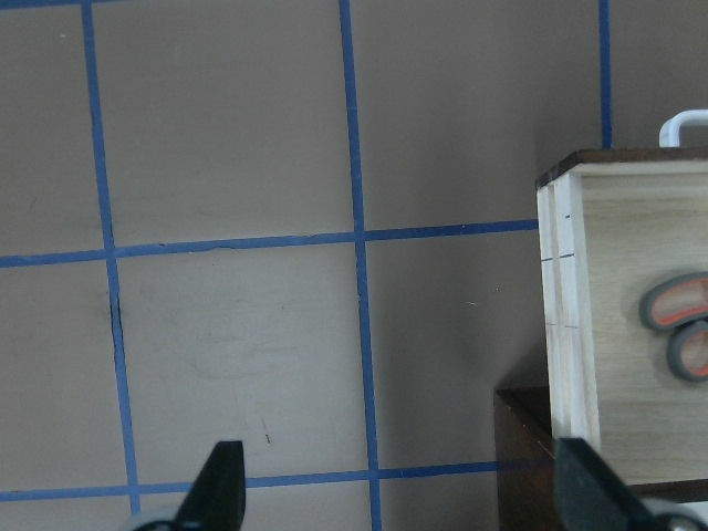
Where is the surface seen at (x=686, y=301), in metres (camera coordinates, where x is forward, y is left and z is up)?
(0.384, -0.247, -0.028)

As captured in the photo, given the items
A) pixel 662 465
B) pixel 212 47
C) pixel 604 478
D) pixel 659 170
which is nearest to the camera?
pixel 604 478

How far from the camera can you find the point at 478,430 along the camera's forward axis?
510 mm

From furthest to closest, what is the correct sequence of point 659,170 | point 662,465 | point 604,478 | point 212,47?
point 212,47
point 662,465
point 659,170
point 604,478

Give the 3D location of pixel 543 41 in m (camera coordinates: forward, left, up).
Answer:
(0.483, -0.175, 0.211)

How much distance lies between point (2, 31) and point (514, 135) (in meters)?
0.495

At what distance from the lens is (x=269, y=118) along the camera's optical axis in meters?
0.487

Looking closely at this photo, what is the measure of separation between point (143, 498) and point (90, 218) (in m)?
0.283

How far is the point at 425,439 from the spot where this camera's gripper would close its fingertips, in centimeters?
37.2

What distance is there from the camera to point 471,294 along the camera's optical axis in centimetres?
50.0

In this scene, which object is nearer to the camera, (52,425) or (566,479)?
(566,479)

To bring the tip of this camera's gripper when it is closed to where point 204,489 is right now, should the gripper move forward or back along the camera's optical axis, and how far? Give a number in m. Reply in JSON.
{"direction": "back", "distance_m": 0.042}

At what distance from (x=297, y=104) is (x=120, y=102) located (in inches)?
6.60

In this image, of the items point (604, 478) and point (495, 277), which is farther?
point (495, 277)

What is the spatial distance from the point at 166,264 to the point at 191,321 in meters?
0.060

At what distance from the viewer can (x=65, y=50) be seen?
48.1cm

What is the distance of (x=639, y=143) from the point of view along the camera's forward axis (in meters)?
0.490

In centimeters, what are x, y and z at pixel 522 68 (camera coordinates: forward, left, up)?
(48.4, -15.5, 18.6)

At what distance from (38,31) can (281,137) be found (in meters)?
0.249

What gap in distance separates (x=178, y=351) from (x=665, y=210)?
44.6 cm

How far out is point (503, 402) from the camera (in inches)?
18.60

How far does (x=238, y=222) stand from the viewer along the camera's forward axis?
49.3 centimetres

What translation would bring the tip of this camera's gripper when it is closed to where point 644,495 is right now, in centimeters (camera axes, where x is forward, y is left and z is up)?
(13.8, -15.6, -7.7)

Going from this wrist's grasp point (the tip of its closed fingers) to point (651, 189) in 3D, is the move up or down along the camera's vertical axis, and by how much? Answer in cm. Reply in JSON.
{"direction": "up", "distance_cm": 11.5}

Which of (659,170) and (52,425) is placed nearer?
(659,170)

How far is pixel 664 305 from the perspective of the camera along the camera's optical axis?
15.09 inches

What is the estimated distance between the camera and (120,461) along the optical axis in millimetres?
509
